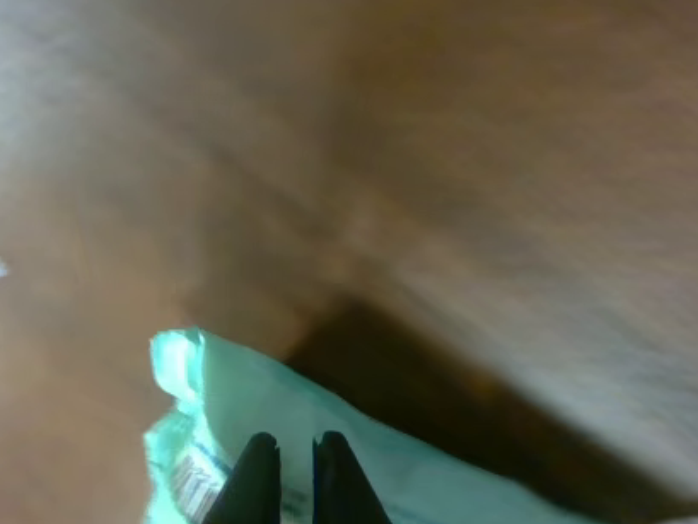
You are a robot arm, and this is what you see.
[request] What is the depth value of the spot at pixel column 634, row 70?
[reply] 3.6 inches
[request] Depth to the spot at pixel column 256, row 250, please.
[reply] 4.7 inches
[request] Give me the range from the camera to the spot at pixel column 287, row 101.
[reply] 4.1 inches
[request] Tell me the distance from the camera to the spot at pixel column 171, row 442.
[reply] 5.4 inches
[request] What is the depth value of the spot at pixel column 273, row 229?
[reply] 4.6 inches
